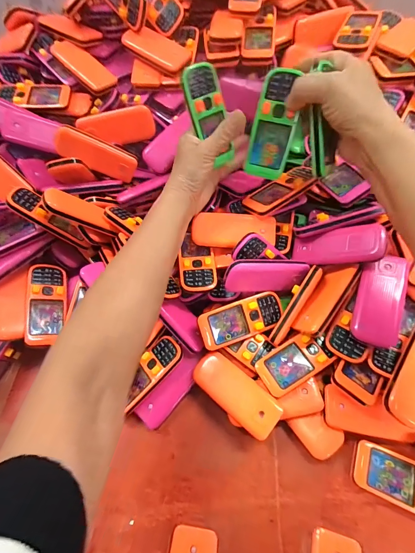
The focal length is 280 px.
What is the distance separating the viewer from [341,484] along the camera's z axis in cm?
29.7

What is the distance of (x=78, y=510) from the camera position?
0.16m

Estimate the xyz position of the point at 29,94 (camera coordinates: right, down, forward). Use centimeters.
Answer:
(-25.5, -26.1, 40.6)

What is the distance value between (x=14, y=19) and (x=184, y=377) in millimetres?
568

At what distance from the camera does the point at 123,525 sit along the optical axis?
28.7cm

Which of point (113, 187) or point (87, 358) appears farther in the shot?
point (113, 187)

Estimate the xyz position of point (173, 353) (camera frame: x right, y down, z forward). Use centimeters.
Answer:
(-4.1, 9.3, 34.2)

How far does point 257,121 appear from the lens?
307mm

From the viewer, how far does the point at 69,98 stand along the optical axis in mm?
407

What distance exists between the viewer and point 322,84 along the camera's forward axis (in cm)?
24.9

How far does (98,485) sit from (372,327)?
0.903 feet

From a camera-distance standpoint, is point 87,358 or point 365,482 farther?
point 365,482

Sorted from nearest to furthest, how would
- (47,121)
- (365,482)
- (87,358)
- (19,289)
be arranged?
1. (87,358)
2. (365,482)
3. (19,289)
4. (47,121)

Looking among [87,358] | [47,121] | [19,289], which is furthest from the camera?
[47,121]

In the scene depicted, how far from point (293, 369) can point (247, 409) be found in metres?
0.07

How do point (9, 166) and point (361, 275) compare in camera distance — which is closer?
point (361, 275)

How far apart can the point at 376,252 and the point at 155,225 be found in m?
0.23

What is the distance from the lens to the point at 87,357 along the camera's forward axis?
0.20 m

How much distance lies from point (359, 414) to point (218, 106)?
0.37 m

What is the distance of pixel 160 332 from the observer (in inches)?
14.16

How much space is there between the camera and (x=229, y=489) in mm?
296

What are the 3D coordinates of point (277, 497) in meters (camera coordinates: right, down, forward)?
(0.072, 0.228, 0.293)

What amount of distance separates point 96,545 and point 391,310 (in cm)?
37.9
